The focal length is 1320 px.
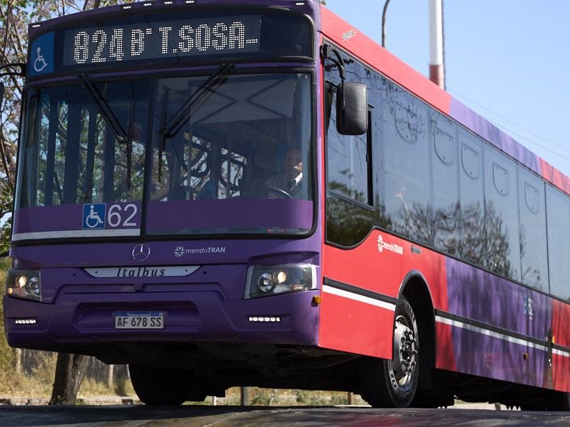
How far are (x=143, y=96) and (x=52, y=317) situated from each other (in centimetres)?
203

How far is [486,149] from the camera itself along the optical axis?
16.1m

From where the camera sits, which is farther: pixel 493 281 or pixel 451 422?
pixel 493 281

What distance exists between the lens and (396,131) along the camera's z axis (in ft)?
42.6

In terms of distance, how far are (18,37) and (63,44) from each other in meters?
9.19

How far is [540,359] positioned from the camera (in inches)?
700

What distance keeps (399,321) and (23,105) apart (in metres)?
4.11

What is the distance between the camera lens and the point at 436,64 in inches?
1551

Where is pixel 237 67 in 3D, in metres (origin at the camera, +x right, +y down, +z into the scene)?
(-0.40, -1.22, 11.04)

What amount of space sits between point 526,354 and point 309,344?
7.25 m

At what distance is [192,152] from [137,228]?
30.6 inches

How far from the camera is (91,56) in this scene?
11535 mm

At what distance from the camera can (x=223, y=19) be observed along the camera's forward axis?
11255 mm

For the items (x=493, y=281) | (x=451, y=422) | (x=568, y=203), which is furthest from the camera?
(x=568, y=203)

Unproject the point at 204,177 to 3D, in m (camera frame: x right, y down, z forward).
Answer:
(-0.66, -0.29, 10.82)

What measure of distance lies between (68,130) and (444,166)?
4.75 metres

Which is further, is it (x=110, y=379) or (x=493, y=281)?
(x=110, y=379)

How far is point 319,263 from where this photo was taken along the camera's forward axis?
10.6 metres

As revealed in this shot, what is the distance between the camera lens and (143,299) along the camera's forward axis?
1073cm

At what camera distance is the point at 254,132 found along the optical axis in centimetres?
1083

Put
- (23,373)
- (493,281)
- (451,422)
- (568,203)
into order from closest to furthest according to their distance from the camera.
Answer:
(451,422)
(493,281)
(568,203)
(23,373)

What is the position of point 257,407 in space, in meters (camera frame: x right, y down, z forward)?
(-0.26, 1.88, 12.75)

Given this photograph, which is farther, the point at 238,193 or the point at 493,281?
the point at 493,281
